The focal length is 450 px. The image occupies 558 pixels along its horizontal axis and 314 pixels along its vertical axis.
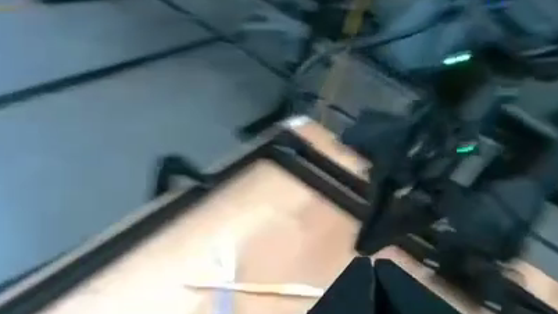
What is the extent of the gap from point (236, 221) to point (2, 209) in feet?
4.162

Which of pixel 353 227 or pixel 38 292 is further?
pixel 353 227

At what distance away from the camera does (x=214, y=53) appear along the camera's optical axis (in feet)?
9.526

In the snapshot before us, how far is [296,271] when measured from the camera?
22.60 inches

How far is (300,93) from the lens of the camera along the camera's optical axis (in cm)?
275.0

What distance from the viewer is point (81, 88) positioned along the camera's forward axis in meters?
2.204

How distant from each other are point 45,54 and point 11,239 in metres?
1.149

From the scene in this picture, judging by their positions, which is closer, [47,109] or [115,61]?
[47,109]

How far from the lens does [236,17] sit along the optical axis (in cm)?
341.6

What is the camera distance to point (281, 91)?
2.816 m

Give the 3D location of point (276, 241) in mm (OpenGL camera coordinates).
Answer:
(-2, -114, -604)

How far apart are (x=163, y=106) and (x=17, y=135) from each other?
65.3 cm

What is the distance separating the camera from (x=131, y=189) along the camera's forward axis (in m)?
1.793

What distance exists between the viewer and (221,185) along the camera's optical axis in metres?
0.657

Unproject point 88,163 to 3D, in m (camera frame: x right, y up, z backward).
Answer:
(-0.736, -0.030, -1.838)

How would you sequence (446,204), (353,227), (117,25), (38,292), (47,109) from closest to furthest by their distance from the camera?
(446,204), (38,292), (353,227), (47,109), (117,25)

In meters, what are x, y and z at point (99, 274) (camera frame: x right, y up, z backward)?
(-0.188, -0.125, -0.486)

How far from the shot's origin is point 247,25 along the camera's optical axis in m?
3.174

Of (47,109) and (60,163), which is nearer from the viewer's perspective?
(60,163)

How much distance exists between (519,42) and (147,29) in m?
2.746

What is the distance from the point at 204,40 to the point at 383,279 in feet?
10.055

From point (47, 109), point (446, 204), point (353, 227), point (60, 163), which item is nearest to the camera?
point (446, 204)

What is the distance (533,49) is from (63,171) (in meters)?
1.741
